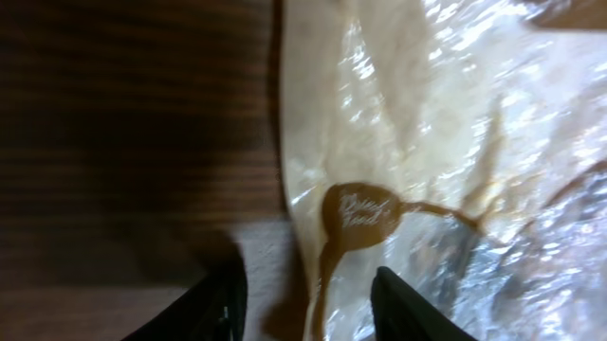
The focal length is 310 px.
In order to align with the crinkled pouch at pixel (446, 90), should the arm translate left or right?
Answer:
Right.
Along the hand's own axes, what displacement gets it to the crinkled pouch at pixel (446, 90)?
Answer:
40 mm to the right, then 55 mm up, then 16 mm forward.
